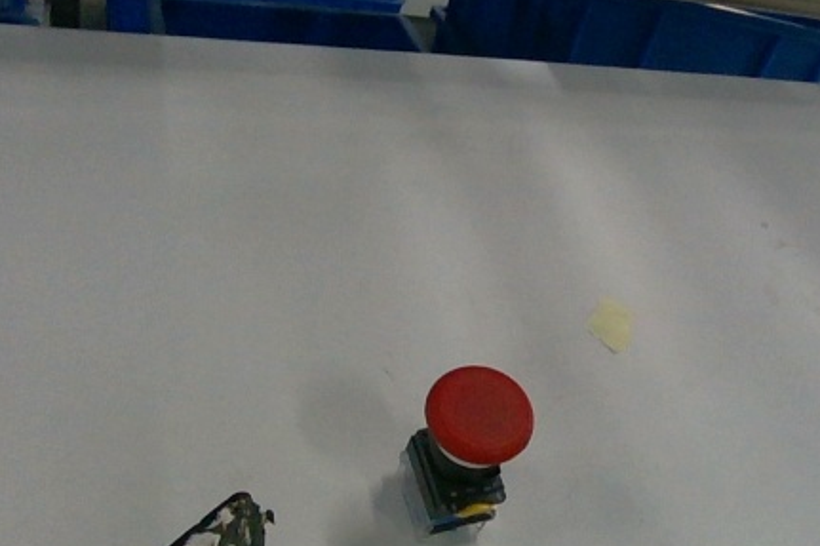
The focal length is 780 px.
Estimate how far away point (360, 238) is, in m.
0.398
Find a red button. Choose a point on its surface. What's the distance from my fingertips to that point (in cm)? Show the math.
Where the fingertips would meet: at (588, 518), depth ≈ 10.0 cm
Red button: at (478, 411), depth ≈ 26.3 cm
Forward = object depth - fingertip depth = 26.3 - 10.0 = 16.3 cm
Right of the fingertips ≈ -2.3 cm
Down from the fingertips ≈ 0.1 cm
Distance = √(forward² + right² + down²) = √(16.3² + (-2.3)² + 0.1²) = 16.5 cm
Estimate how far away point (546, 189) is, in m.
0.471
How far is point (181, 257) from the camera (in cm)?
35.6
